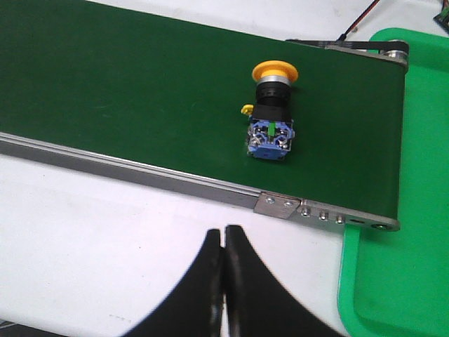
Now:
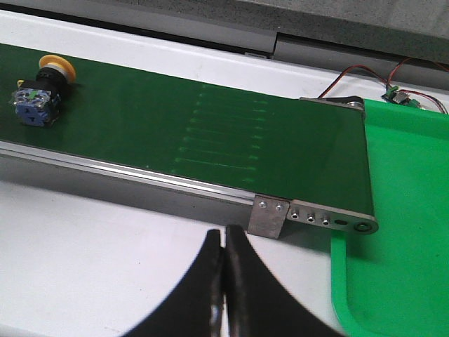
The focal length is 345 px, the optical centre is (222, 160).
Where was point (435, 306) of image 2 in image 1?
[448, 295]
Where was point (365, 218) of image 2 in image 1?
[384, 222]
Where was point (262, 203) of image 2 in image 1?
[269, 199]
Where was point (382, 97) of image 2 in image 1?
[435, 19]
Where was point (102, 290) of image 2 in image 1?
[104, 276]
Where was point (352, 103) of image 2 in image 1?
[393, 53]
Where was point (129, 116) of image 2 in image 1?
[112, 83]
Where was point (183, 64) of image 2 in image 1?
out of view
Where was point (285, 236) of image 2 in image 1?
[294, 218]
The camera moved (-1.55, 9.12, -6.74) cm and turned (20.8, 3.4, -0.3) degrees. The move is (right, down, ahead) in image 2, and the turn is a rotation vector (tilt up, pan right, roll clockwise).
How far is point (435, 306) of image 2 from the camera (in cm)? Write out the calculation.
Same point in image 1: (448, 295)
Lens distortion: small
With the camera's turn undone = (448, 295) rotated by (-20.8, -3.4, 0.3) degrees = (470, 463)
Disparity in y = 463 - 306 = 157 px
Pixels from centre = 463 - 160 = 303 px
Depth = (focal length · move down - pixels from centre · move ahead) / disparity = (345 · 9.12 - 303 · (-6.74)) / 157 = (3146.4 - (-2042.22)) / 157 = 5188.62 / 157 = 33.0 cm
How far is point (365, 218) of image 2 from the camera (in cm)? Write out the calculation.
Same point in image 1: (384, 222)
Lens distortion: small
With the camera's turn undone = (384, 222) rotated by (-20.8, -3.4, 0.3) degrees = (380, 364)
Disparity in y = 364 - 218 = 146 px
Pixels from centre = 364 - 160 = 204 px
Depth = (focal length · move down - pixels from centre · move ahead) / disparity = (345 · 9.12 - 204 · (-6.74)) / 146 = (3146.4 - (-1374.96)) / 146 = 4521.36 / 146 = 31.0 cm
